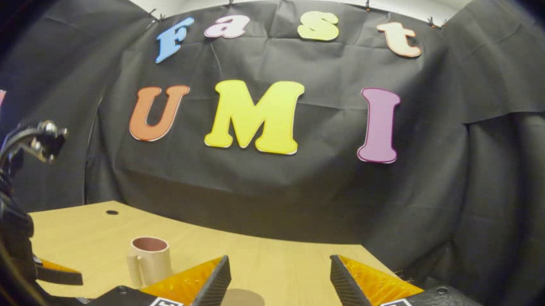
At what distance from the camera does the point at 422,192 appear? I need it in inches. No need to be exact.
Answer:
24 in
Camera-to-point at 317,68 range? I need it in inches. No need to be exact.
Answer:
30 in
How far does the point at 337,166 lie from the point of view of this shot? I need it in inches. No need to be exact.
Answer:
27 in
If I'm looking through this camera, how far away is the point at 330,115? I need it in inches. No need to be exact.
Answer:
28 in
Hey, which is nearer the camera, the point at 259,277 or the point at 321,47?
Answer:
The point at 259,277
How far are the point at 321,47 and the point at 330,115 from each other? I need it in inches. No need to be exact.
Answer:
15 in
